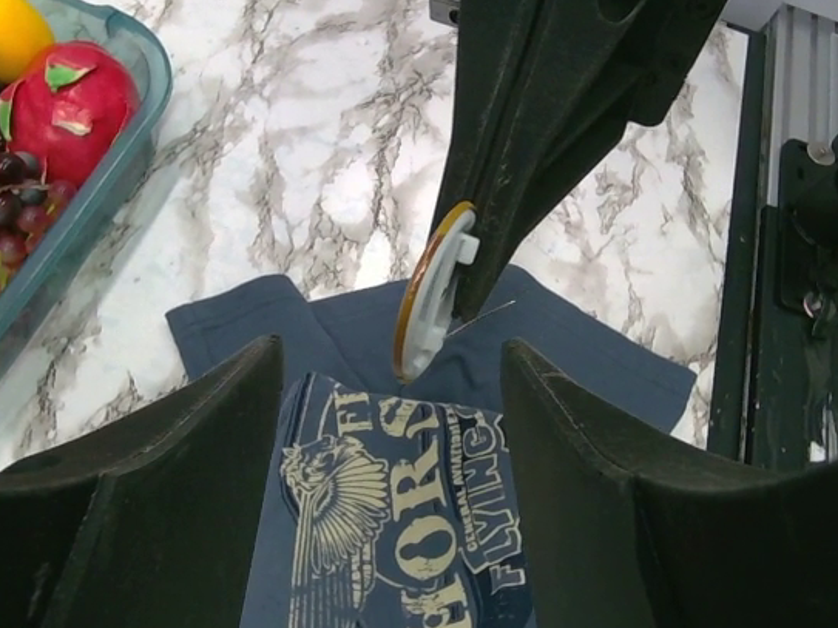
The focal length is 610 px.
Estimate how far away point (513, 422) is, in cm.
13.0
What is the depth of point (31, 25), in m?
0.44
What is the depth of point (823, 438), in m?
0.48
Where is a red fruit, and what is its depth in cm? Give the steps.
Location: (64, 113)
Opposite edges: (25, 72), (111, 144)
Apparent size = √((111 − 25)² + (144 − 72)²) = 112 px
Actual size ≈ 7.4 cm
Depth = focal length × actual size / apparent size = 610 × 7.4 / 112 = 40.3 cm
